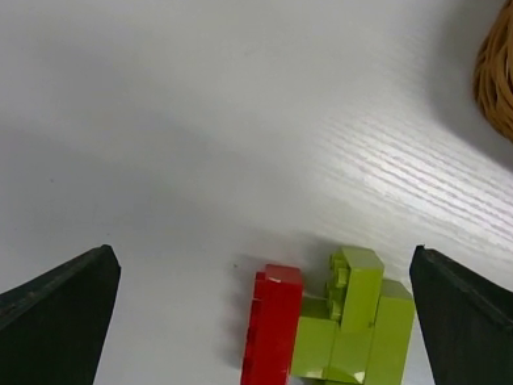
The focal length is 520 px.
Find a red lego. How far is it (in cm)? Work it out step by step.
Position in the image: (278, 285)
Opposite edges: (249, 329), (294, 336)
Span in pixels = sqrt((294 - 249)^2 + (336 - 329)^2) = 46 px
Physical span: about 2.4 cm
Distance = focal length * physical span / span in pixels = 520 * 2.4 / 46 = 27.1 cm
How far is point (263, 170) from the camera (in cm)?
27.5
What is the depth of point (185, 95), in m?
0.269
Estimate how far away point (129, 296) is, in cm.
28.1
